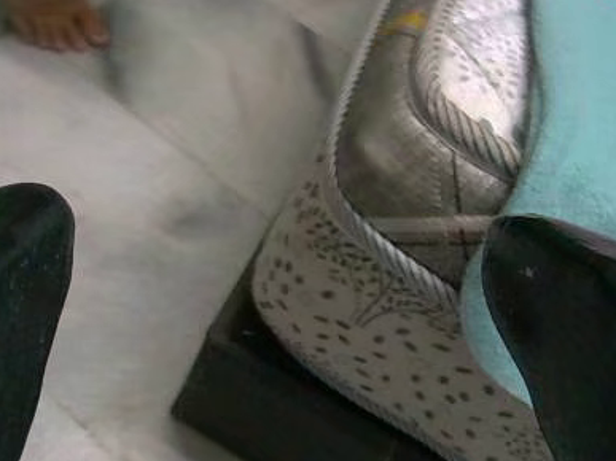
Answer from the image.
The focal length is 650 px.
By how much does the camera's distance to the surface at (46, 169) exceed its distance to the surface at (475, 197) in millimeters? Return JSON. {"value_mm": 431}
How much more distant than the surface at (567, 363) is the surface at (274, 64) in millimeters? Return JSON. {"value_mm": 776}
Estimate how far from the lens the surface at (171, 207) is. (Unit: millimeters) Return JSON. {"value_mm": 717}
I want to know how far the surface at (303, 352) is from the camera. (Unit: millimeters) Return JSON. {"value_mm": 407}
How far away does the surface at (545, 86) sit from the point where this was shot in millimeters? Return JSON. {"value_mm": 287}
